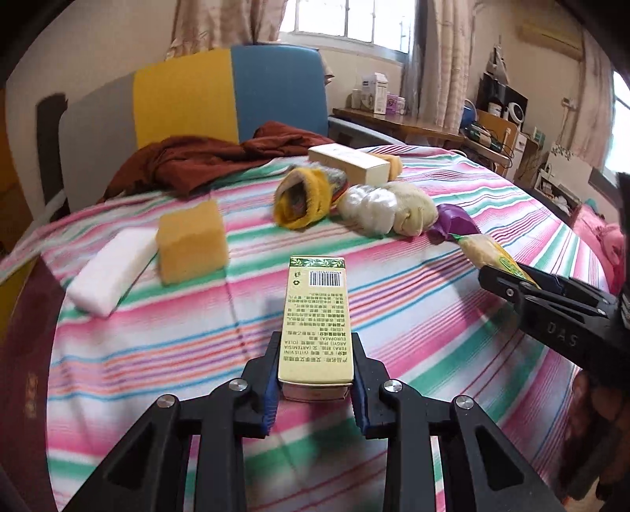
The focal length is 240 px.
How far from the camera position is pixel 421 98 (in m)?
1.140

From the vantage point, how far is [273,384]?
86 mm

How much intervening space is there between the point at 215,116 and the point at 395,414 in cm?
93.6

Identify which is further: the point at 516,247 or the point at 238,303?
the point at 516,247

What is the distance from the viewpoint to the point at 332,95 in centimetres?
105.9

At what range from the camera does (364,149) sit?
15.71 inches

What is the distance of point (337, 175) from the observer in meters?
0.221

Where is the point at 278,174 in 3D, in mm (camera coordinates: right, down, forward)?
(-51, -147, 328)

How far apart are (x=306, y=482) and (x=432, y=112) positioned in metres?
1.714

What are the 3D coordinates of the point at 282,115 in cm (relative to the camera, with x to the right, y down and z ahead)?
(-11.9, -60.5, 76.9)

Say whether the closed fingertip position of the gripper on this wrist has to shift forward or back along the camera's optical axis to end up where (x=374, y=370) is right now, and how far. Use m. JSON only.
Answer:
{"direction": "back", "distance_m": 0.043}

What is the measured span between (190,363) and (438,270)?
202 mm

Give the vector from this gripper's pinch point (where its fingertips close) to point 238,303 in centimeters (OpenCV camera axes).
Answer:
(-5.0, -1.6, 2.5)

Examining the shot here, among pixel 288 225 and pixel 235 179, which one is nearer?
pixel 288 225

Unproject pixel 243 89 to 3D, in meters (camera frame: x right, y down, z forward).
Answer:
(-0.253, -0.673, 0.657)

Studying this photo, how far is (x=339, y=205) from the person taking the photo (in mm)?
233

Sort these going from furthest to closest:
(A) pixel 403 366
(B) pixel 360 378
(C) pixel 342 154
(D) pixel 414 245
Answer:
1. (C) pixel 342 154
2. (D) pixel 414 245
3. (A) pixel 403 366
4. (B) pixel 360 378

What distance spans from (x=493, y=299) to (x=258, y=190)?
290mm

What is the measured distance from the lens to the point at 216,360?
123 millimetres

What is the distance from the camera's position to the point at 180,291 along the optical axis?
15.9 cm

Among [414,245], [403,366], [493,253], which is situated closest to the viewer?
[403,366]

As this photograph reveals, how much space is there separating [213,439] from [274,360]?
0.046 m

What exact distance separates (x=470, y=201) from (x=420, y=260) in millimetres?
226

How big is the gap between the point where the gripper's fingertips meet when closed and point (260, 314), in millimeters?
40

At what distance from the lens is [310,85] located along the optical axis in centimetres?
74.7

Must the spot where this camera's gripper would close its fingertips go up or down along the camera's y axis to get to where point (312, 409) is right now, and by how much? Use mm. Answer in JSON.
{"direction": "down", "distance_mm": 31}
